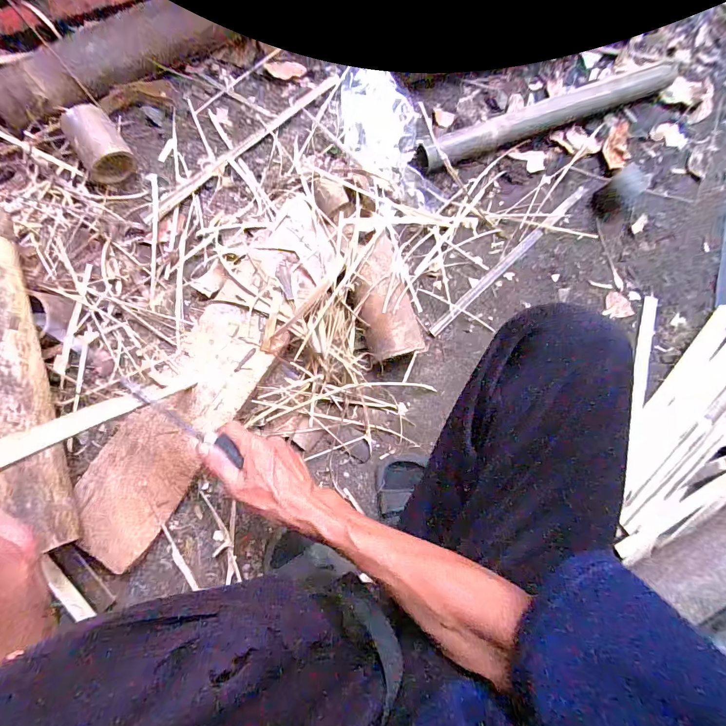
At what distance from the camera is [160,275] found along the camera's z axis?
0.59 metres

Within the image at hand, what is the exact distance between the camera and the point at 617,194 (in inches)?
26.84

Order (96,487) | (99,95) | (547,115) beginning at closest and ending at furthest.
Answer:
(96,487) → (99,95) → (547,115)

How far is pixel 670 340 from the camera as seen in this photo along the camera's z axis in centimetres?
69.4

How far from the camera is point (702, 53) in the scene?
74.5 cm

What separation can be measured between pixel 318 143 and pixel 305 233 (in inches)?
6.95

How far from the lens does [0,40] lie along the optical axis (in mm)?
594

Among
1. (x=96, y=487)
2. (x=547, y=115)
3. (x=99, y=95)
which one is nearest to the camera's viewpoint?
(x=96, y=487)

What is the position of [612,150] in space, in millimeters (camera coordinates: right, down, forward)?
(444, -378, 693)

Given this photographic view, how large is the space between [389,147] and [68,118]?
46.8 centimetres

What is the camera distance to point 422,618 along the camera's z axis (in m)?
0.32

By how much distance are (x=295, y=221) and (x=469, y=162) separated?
0.33 m

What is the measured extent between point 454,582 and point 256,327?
39.9cm

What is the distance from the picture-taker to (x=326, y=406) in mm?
617

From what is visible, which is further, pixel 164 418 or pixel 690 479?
pixel 690 479

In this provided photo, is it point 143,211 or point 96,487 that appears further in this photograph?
point 143,211

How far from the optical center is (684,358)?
671mm

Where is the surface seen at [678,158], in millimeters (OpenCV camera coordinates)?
(580, -376, 719)

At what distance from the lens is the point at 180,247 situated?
60.3 centimetres

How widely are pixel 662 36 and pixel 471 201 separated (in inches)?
20.57

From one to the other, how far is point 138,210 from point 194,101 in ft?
0.65

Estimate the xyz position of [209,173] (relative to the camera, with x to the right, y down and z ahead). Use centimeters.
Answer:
(-24.2, -29.8, 61.5)
